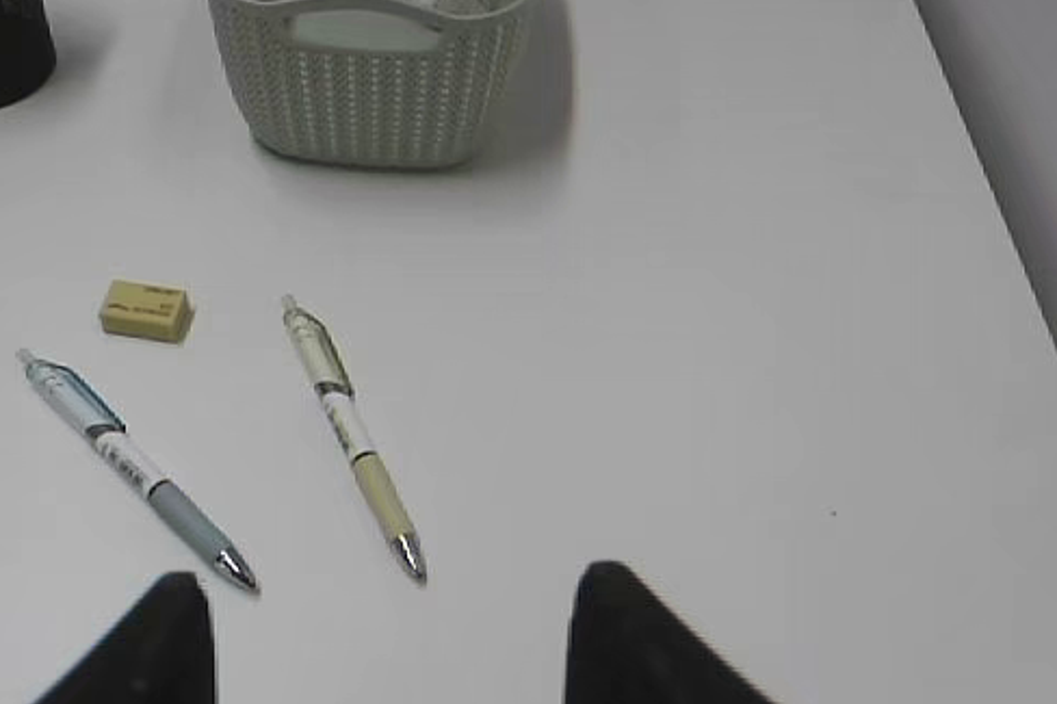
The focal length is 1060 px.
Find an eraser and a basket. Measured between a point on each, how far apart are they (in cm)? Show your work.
Eraser: pixel (146, 310), depth ≈ 43.9 cm
Basket: pixel (360, 92), depth ≈ 46.8 cm
Difference across the image ≈ 13.2 cm
Depth difference = 46.8 − 43.9 = 2.9 cm
Total distance = √(difference across the image² + depth difference²) = √(13.2² + 2.9²) = 13.5 cm
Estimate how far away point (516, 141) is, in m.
0.54
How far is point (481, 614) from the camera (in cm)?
37.2
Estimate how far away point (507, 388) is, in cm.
43.6
